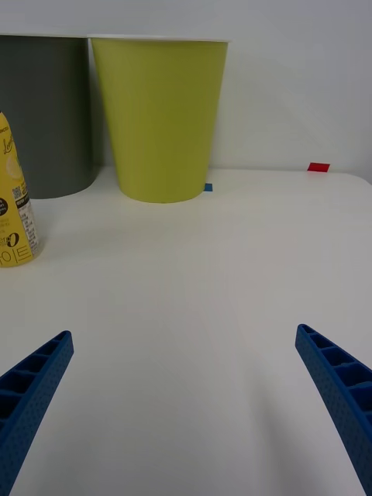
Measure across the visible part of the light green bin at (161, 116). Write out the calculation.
Actual span ≈ 22.2 cm
Edges: (151, 201), (159, 40)
Span in pixels = √((159 - 151)² + (201 - 40)²) = 161 px
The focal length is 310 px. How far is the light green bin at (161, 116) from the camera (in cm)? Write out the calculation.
Distance from the camera = focal length · actual span / span in pixels = 310 · 22.2 / 161 = 42.7 cm
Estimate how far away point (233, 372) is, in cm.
24.6
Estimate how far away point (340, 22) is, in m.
0.51
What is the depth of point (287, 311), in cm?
30.5
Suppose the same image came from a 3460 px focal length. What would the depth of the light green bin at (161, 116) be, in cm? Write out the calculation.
Distance from the camera = focal length · actual span / span in pixels = 3460 · 22.2 / 161 = 477.1 cm
